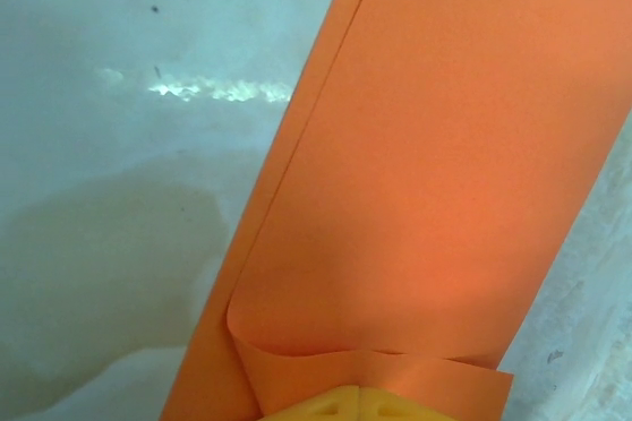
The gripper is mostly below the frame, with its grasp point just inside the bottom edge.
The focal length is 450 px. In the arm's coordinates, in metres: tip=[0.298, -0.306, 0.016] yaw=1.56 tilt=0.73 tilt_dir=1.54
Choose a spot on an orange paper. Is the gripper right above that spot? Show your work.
Orange paper: pixel (461, 104)
Where the gripper would land: (353, 405)
Gap right in the picture ≈ 0.025 m
Gap up in the picture ≈ 0.059 m
Picture right, in the arm's axes = (cos(yaw), sin(yaw)) = (cos(1.56), sin(1.56)) = (0.011, 1.000)
Picture up, in the arm's axes = (-sin(yaw), cos(yaw)) = (-1.000, 0.011)
Move = gap right * picture right + gap up * picture up = 0.025 * (0.011, 1.000) + 0.059 * (-1.000, 0.011) = (-0.059, 0.026) m
Goal = tip + move = (0.298, -0.306) + (-0.059, 0.026) = (0.239, -0.280) m
Distance to move = sqrt((-0.059)^2 + 0.026^2) = 0.064 m
Lined up (within 0.02 m)? 0.064 >= 0.02, so no
